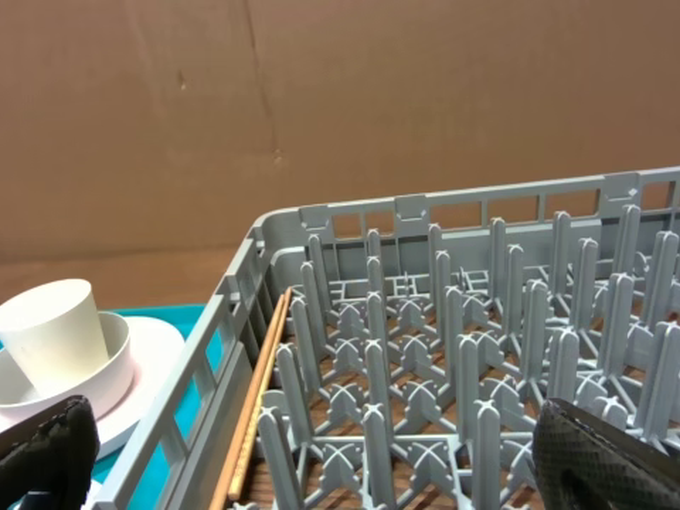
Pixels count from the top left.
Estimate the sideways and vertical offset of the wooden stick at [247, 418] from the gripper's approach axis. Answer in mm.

Move 47mm left and 164mm down.

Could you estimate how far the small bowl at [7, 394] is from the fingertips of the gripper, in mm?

380mm from the fingertips.

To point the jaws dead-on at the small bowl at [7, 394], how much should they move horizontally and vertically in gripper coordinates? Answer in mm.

Move 250mm left and 187mm down.

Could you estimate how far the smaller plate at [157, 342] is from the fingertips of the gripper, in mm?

364mm from the fingertips.

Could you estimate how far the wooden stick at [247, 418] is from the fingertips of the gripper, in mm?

240mm from the fingertips.

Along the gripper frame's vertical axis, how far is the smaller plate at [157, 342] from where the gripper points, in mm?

Go 181mm down.

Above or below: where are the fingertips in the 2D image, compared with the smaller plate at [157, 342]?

The fingertips appear below the smaller plate at [157, 342] in the 2D image.

